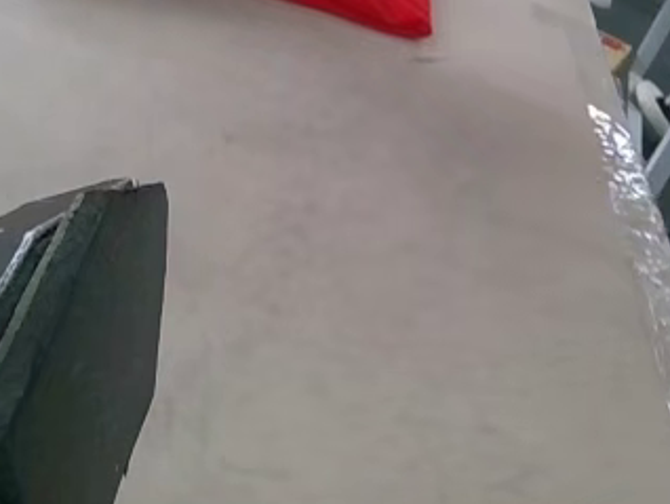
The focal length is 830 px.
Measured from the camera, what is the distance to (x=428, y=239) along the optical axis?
297mm

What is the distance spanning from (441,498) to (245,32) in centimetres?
24.3

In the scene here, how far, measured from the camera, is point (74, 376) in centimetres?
7.1

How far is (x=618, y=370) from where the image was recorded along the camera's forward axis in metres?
0.27

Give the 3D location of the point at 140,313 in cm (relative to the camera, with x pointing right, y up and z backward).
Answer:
(-2.0, -0.6, -8.9)

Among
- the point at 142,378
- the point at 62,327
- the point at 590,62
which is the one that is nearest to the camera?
the point at 62,327

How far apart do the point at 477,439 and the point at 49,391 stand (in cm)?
18.6

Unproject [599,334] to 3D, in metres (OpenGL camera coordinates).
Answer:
(0.089, -0.027, -0.281)

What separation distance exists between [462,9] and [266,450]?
1.047ft

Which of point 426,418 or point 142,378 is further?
point 426,418

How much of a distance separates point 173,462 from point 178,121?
0.486 ft

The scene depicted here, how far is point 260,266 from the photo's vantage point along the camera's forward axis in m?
0.27

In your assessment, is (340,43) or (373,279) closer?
(373,279)

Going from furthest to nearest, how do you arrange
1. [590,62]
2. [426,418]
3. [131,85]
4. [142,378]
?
[590,62], [131,85], [426,418], [142,378]

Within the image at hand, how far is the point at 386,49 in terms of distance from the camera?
1.321 feet

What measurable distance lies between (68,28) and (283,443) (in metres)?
0.22

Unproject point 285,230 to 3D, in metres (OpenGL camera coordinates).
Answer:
(-0.017, 0.008, -0.283)

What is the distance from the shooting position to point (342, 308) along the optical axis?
10.34 inches

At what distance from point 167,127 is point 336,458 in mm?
148

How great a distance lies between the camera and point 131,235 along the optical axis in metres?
0.09

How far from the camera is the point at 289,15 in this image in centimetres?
40.6

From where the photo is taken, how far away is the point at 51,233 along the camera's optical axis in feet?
0.25
